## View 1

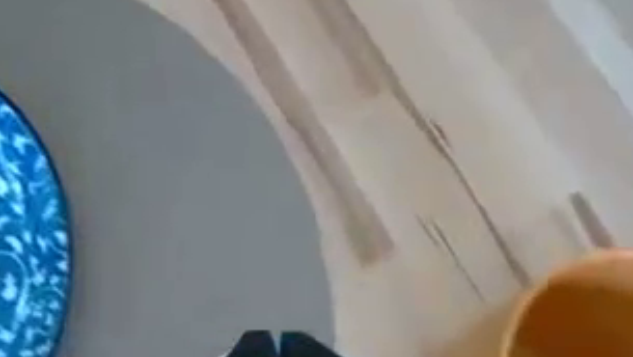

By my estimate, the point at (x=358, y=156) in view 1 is 31.0 cm from the camera.
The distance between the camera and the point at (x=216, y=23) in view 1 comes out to 32.5 cm.
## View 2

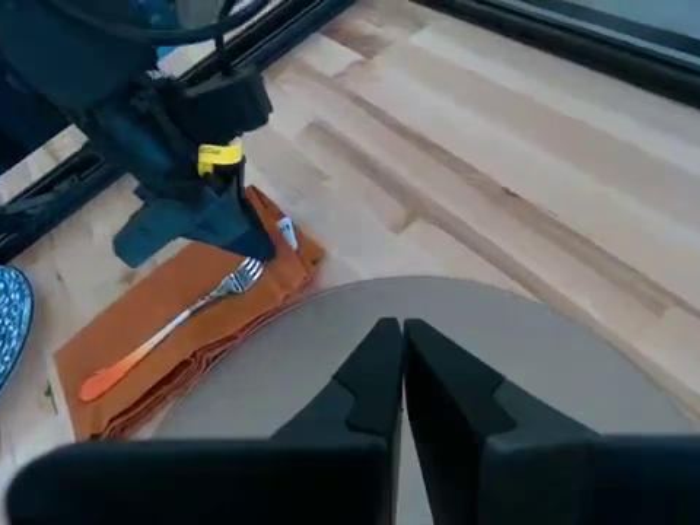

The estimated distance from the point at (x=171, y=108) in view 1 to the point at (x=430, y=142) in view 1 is 11.7 cm.
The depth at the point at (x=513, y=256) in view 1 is 30.2 cm.
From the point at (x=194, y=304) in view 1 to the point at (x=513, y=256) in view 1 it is 13.8 cm.
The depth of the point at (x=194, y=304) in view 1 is 27.4 cm.
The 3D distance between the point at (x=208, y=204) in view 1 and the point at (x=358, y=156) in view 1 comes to 7.0 cm.
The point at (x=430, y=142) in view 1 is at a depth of 31.7 cm.
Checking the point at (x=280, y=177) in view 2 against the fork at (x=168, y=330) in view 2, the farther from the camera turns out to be the point at (x=280, y=177) in view 2.
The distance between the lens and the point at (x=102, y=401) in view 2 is 37.2 cm.
